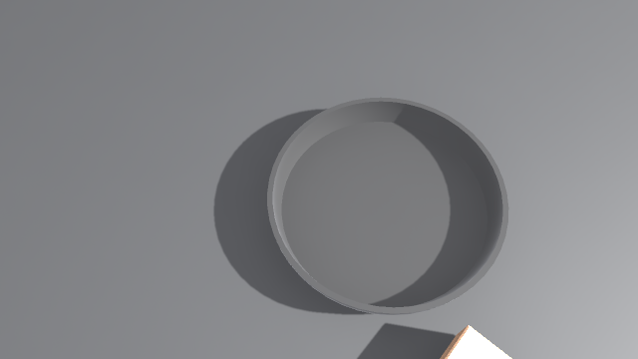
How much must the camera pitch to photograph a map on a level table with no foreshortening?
approx. 29°
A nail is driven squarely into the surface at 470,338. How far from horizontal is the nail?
approx. 90°
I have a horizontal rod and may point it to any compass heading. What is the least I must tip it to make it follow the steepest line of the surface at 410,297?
approx. 0°
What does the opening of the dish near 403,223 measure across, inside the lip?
approx. 11.5 cm
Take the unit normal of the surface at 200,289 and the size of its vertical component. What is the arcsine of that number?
approx. 90°
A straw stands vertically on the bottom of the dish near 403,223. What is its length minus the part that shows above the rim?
approx. 1.5 cm
